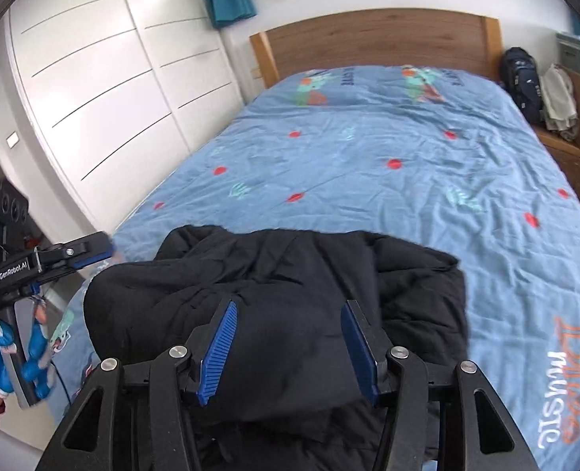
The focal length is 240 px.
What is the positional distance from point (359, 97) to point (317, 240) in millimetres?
931

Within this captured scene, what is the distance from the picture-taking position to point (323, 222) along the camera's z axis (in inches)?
18.20

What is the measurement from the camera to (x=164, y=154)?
114.4 centimetres

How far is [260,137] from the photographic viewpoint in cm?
88.8

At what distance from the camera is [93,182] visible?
0.813m

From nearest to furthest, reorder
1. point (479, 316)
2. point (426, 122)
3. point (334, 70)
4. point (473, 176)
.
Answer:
point (479, 316) → point (473, 176) → point (426, 122) → point (334, 70)

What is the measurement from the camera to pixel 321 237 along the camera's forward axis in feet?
0.950

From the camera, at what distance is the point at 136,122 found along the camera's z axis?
0.943 m

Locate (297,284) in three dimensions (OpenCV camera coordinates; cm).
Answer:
(0.7, 4.8, 23.6)

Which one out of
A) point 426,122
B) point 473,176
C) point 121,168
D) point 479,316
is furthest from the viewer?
point 121,168

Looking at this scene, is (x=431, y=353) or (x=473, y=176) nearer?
(x=431, y=353)

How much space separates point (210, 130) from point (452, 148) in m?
1.381

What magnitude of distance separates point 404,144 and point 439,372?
670mm

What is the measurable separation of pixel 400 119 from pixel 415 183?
41.0 centimetres

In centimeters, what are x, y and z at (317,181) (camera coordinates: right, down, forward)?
(6.7, -13.0, 56.7)

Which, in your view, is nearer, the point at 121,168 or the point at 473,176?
the point at 473,176

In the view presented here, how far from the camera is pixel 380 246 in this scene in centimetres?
28.6

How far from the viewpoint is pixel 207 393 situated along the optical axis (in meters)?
0.064

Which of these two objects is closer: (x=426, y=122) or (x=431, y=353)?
(x=431, y=353)

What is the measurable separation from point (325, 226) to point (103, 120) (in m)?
1.115

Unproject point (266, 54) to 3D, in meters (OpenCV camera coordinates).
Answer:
(-0.149, -1.193, 1.271)

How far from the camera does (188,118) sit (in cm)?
123.7

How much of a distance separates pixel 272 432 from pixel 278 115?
1.142 meters
